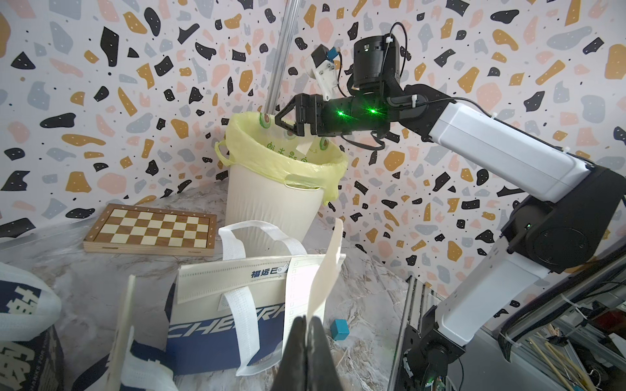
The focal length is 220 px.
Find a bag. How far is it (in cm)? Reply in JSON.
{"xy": [248, 144], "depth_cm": 41.0}
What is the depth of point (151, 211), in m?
0.543
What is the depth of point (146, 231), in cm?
49.8
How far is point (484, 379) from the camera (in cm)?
53.5
